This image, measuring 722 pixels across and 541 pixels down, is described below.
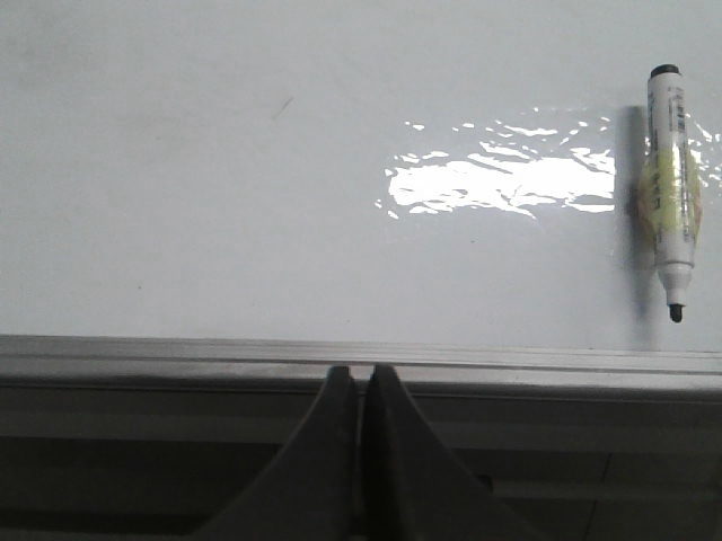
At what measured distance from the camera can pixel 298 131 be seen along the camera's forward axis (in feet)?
0.965

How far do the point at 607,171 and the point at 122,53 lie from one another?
26.8 cm

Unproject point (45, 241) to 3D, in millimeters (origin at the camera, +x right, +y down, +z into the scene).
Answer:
(-155, -3, 276)

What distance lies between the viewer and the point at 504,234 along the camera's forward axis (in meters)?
0.275

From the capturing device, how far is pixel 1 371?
0.249 m

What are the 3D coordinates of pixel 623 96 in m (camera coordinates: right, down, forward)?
(0.139, -0.081, 0.298)

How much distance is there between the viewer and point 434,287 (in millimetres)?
267

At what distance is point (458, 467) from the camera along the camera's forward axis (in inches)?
3.03

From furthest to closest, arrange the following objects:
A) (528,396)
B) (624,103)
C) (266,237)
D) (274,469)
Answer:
1. (624,103)
2. (266,237)
3. (528,396)
4. (274,469)

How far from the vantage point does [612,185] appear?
0.927ft

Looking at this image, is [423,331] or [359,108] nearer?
[423,331]

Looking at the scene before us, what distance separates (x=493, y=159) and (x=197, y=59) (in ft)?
0.559

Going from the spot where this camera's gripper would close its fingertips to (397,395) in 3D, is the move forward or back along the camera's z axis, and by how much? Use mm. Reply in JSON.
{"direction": "back", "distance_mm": 19}

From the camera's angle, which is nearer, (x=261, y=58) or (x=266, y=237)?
(x=266, y=237)

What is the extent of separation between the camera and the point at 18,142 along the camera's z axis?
0.293 meters

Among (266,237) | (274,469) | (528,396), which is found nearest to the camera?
(274,469)

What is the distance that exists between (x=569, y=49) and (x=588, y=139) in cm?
5.6

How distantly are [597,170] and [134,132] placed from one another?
0.241 metres

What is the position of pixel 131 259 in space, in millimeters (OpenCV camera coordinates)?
(-112, 6, 273)

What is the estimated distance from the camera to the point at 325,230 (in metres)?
0.277

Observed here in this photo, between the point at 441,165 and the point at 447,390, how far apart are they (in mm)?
114

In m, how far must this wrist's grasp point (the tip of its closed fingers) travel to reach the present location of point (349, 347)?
0.142

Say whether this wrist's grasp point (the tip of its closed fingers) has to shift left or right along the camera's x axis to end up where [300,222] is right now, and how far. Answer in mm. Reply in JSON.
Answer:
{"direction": "left", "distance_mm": 30}

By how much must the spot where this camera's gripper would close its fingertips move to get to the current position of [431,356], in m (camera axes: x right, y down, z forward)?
(0.032, 0.017, 0.138)

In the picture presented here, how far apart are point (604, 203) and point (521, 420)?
0.115 m

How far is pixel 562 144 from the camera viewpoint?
0.290 meters
